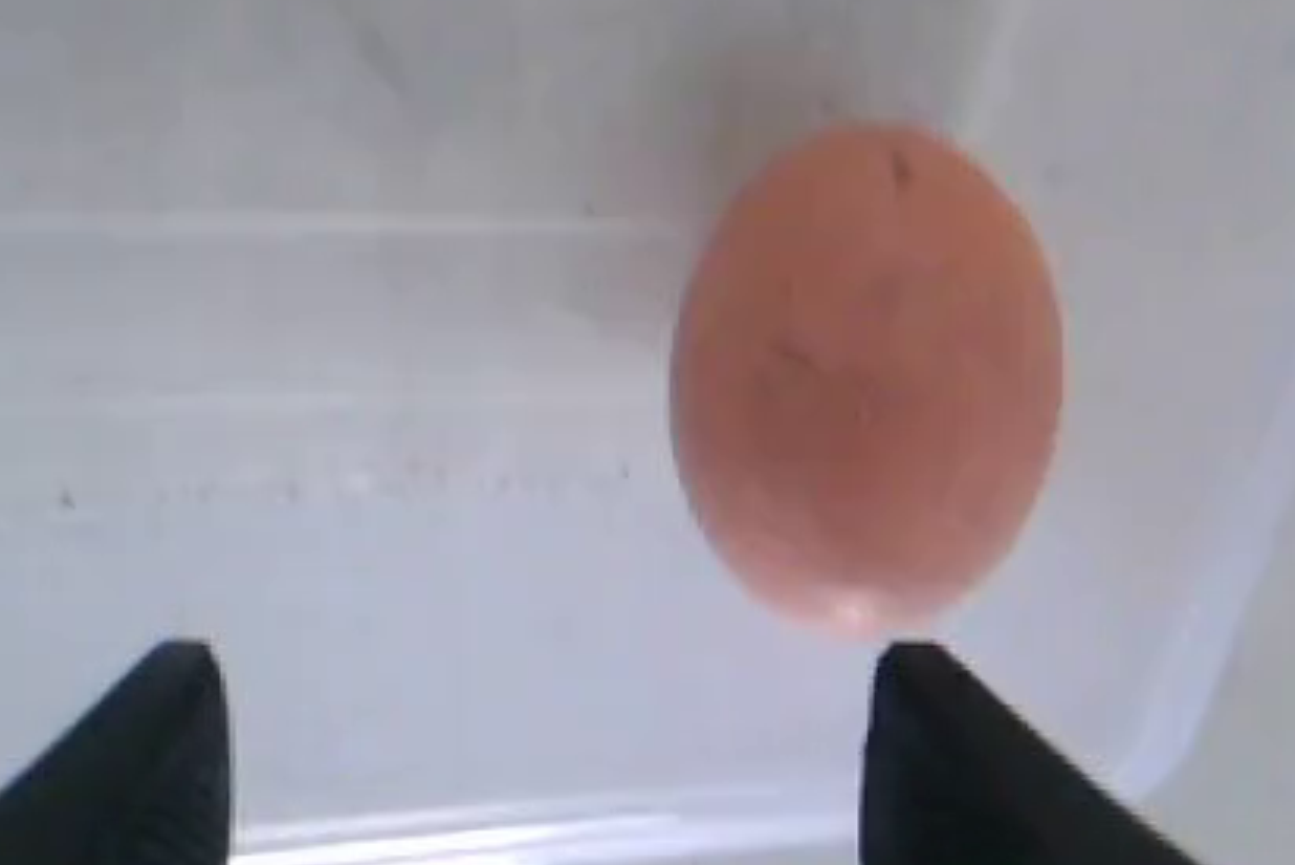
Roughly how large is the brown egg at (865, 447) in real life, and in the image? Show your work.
Physical size: about 5.5 cm
Edges: (865, 124), (865, 633)
Size in the image = 633 - 124 = 509 px
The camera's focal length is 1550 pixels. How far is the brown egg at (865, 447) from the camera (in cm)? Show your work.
Distance from the camera = focal length * physical size / size in the image = 1550 * 5.5 / 509 = 16.7 cm
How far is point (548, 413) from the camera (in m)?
0.21
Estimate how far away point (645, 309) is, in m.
0.20
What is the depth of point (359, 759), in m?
0.23
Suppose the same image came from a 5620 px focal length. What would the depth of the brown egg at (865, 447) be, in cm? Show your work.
Distance from the camera = focal length * physical size / size in the image = 5620 * 5.5 / 509 = 60.7 cm
